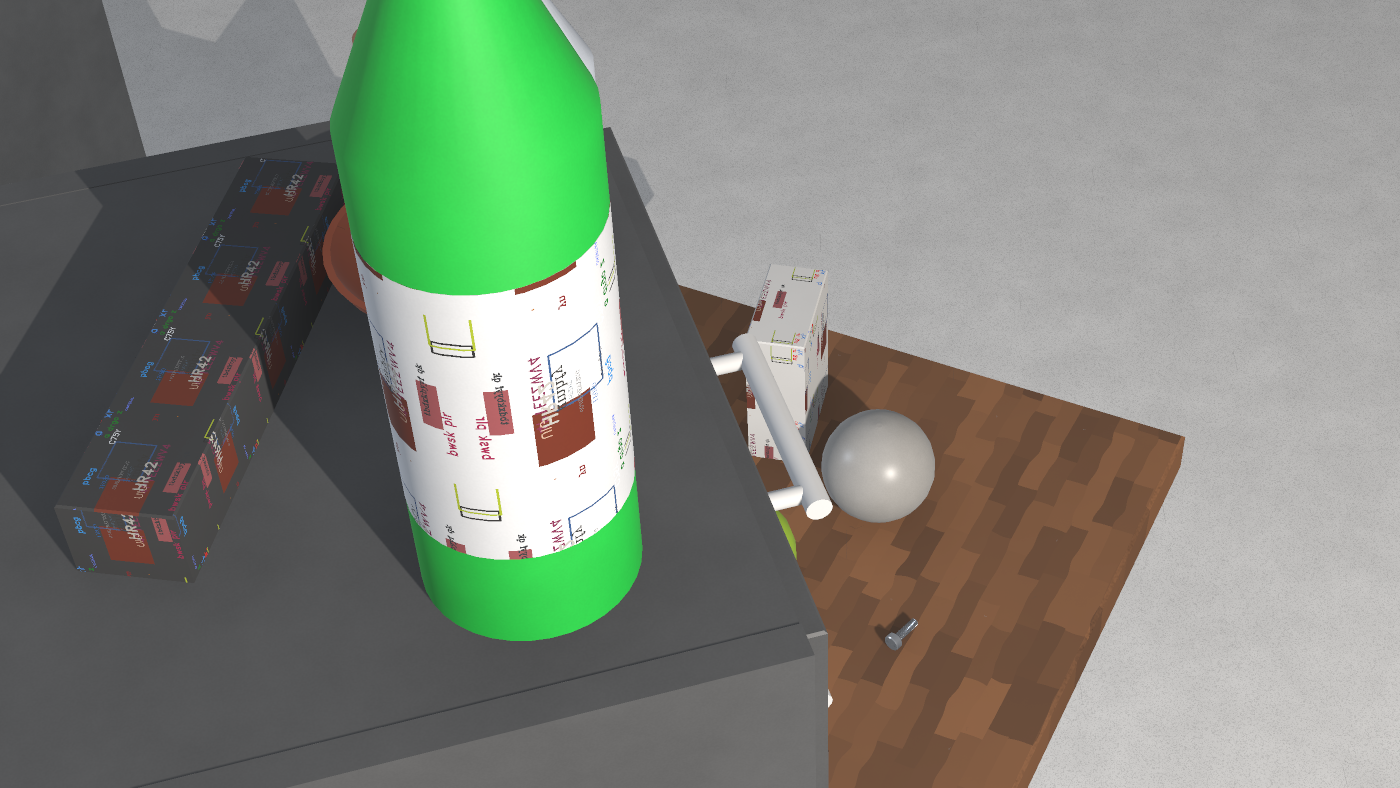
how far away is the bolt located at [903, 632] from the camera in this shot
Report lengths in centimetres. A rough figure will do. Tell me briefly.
Close to 116 cm.
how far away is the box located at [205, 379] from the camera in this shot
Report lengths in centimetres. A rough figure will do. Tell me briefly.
Close to 73 cm.
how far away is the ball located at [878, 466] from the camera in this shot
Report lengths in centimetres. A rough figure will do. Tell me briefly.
Close to 118 cm.
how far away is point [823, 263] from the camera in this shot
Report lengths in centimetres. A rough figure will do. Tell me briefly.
Close to 255 cm.
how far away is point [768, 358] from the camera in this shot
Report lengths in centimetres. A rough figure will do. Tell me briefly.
Close to 121 cm.
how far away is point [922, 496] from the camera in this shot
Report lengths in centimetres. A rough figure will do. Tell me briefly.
Close to 120 cm.
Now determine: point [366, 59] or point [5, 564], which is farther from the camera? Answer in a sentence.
Point [5, 564] is the farther one.
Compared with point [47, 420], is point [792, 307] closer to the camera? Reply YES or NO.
NO.
